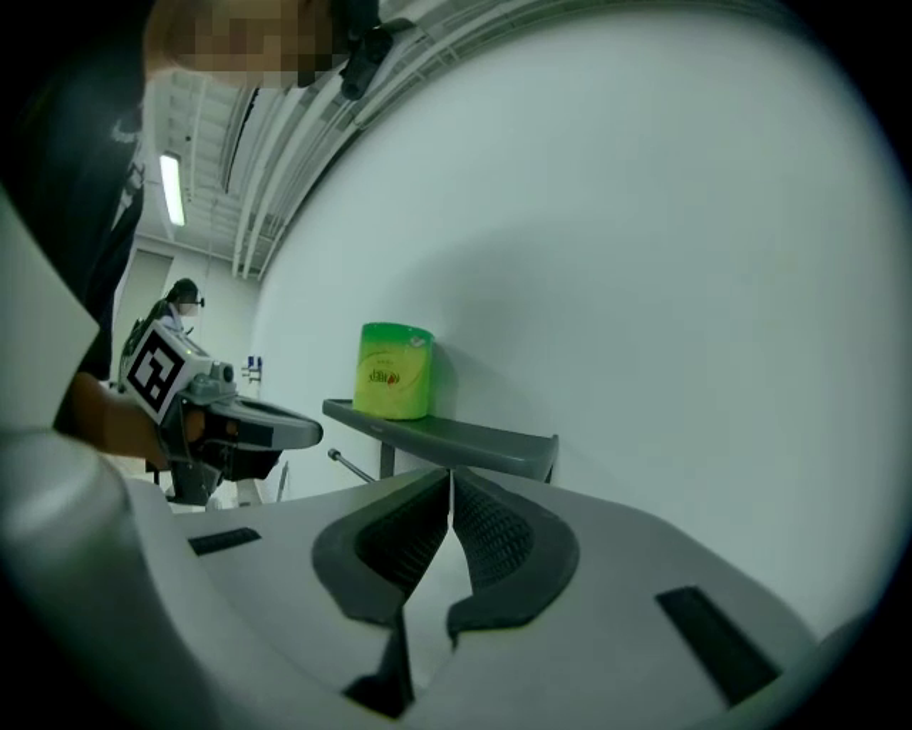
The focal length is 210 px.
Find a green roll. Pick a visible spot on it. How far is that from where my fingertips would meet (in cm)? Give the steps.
Where the fingertips would meet: pixel (441, 462), depth ≈ 10.7 cm
Green roll: pixel (394, 355), depth ≈ 22.0 cm
Ahead = object depth - fingertip depth = 22.0 - 10.7 = 11.3 cm
Right of the fingertips ≈ -5.6 cm
Down from the fingertips ≈ -5.9 cm
Total distance = √(ahead² + right² + down²) = √(11.3² + (-5.6)² + (-5.9)²) = 13.9 cm
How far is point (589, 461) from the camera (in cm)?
16.8
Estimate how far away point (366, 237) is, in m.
0.473
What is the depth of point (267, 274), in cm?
216.5
